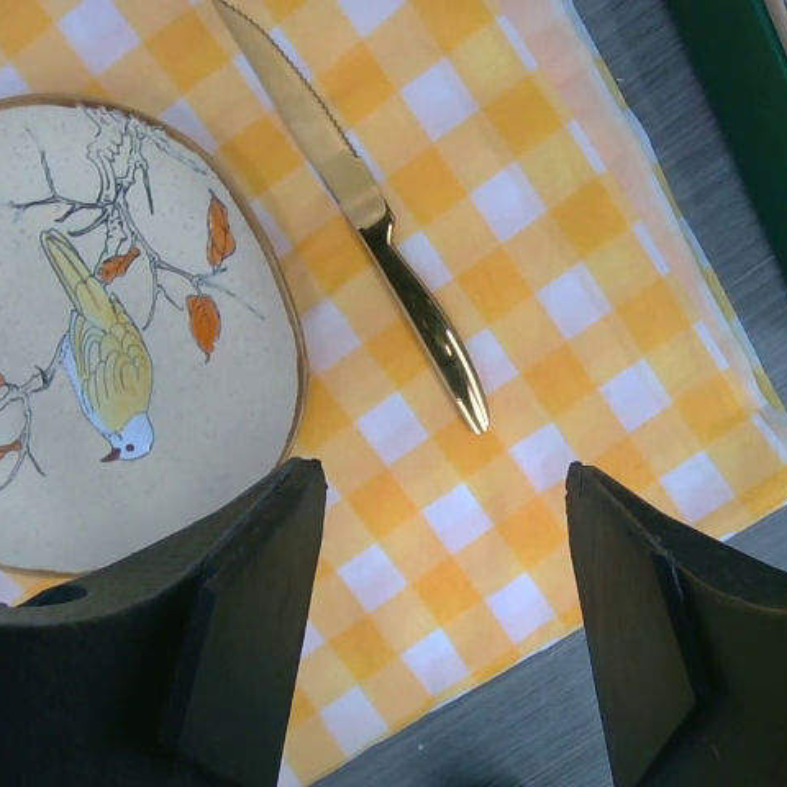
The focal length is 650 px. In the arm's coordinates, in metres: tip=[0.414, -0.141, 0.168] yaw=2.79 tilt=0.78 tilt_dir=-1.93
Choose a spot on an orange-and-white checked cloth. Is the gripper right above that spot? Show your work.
Orange-and-white checked cloth: pixel (541, 225)
Spot straight below the gripper: (442, 406)
Offset right in the picture ~ 0.043 m
Offset up in the picture ~ 0.081 m
Picture right, in the arm's axes = (cos(yaw), sin(yaw)) = (cos(2.79), sin(2.79)) = (-0.939, 0.344)
Picture up, in the arm's axes = (-sin(yaw), cos(yaw)) = (-0.344, -0.939)
Move = offset right * picture right + offset up * picture up = 0.043 * (-0.939, 0.344) + 0.081 * (-0.344, -0.939) = (-0.068, -0.061) m
Target = tip + move = (0.414, -0.141) + (-0.068, -0.061) = (0.346, -0.202) m
Distance to move = sqrt((-0.068)**2 + (-0.061)**2) = 0.091 m
Lined up (within 0.02 m)? 0.091 >= 0.02, so no
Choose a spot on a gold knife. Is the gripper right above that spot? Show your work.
Gold knife: pixel (304, 113)
Spot straight below the gripper: (442, 406)
Offset right in the picture ~ -0.059 m
Offset up in the picture ~ 0.127 m
Picture right, in the arm's axes = (cos(yaw), sin(yaw)) = (cos(2.79), sin(2.79)) = (-0.939, 0.344)
Picture up, in the arm's axes = (-sin(yaw), cos(yaw)) = (-0.344, -0.939)
Move = offset right * picture right + offset up * picture up = -0.059 * (-0.939, 0.344) + 0.127 * (-0.344, -0.939) = (0.012, -0.140) m
Target = tip + move = (0.414, -0.141) + (0.012, -0.140) = (0.426, -0.281) m
Distance to move = sqrt(0.012**2 + (-0.140)**2) = 0.141 m
Lined up (within 0.02 m)? 0.141 >= 0.02, so no
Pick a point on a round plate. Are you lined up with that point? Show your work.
Round plate: pixel (118, 368)
Spot straight below the gripper: (442, 406)
Offset right in the picture ~ -0.143 m
Offset up in the picture ~ 0.018 m
Picture right, in the arm's axes = (cos(yaw), sin(yaw)) = (cos(2.79), sin(2.79)) = (-0.939, 0.344)
Picture up, in the arm's axes = (-sin(yaw), cos(yaw)) = (-0.344, -0.939)
Move = offset right * picture right + offset up * picture up = -0.143 * (-0.939, 0.344) + 0.018 * (-0.344, -0.939) = (0.128, -0.066) m
Target = tip + move = (0.414, -0.141) + (0.128, -0.066) = (0.542, -0.207) m
Distance to move = sqrt(0.128**2 + (-0.066)**2) = 0.144 m
Lined up (within 0.02 m)? 0.144 >= 0.02, so no
